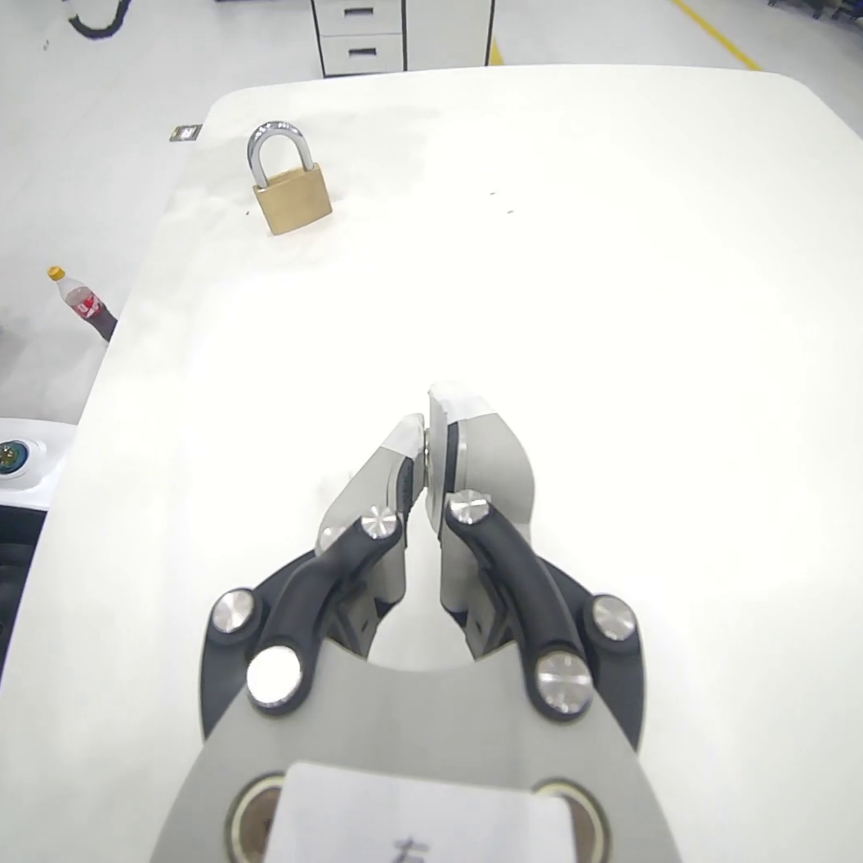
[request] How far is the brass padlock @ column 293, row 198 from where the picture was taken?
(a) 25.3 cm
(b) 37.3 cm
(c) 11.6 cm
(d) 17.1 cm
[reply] a
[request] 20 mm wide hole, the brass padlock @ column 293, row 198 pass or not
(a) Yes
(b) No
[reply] b
